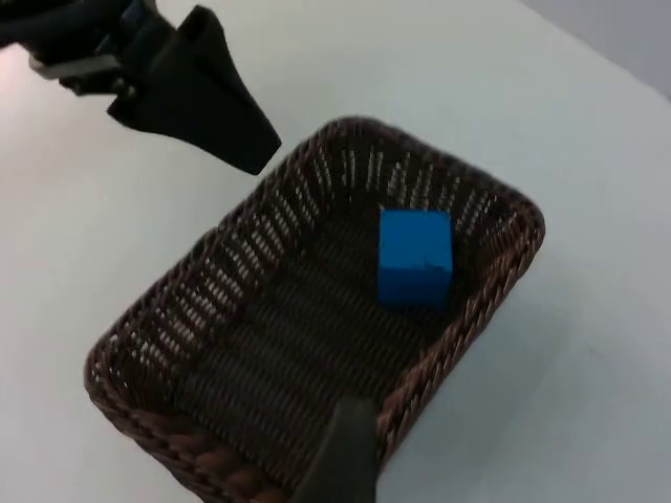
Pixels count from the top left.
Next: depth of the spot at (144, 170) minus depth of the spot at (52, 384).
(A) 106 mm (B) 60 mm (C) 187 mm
(A)
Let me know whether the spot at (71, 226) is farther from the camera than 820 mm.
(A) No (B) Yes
(A)
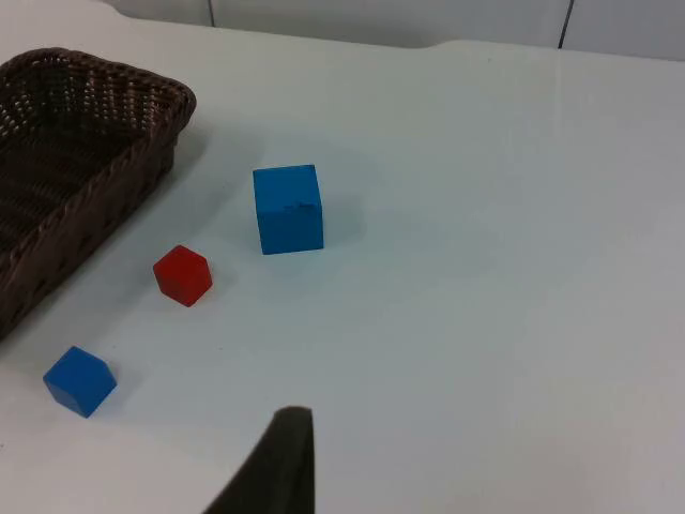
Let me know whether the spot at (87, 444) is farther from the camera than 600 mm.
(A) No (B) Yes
(A)
